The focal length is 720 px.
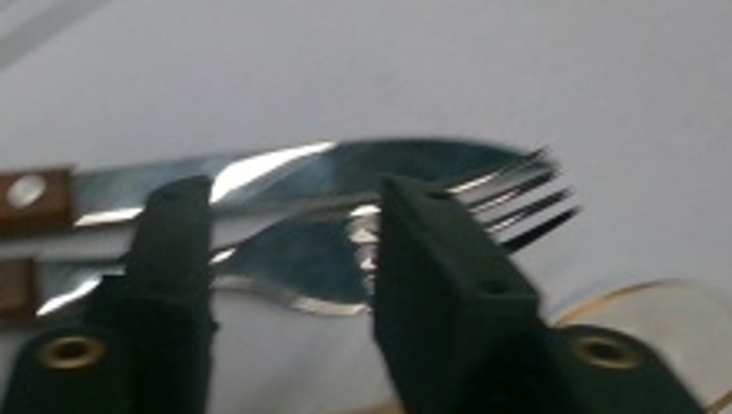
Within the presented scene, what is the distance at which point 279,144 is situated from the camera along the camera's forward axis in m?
0.168

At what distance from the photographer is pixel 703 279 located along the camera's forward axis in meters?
0.173

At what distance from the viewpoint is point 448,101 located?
0.186 m

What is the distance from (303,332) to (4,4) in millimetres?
116

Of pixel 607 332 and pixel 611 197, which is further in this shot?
pixel 611 197

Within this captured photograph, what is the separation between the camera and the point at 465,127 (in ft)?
0.599

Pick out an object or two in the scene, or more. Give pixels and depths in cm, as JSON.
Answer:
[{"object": "spoon", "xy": [674, 322], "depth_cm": 16.5}]

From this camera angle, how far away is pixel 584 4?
0.216m

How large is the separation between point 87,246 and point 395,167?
2.78 inches

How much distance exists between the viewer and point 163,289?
73mm

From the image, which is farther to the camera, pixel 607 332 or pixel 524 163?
pixel 524 163

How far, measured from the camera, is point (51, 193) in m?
0.138

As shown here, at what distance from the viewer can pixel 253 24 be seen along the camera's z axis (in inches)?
7.34

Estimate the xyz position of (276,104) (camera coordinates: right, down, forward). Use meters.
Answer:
(-0.022, -0.025, 0.174)

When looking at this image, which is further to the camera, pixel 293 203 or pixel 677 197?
pixel 677 197

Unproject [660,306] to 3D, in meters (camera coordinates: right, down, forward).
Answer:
(0.061, 0.021, 0.167)

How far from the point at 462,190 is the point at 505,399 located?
0.308 ft

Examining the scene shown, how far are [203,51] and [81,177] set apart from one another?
0.165ft
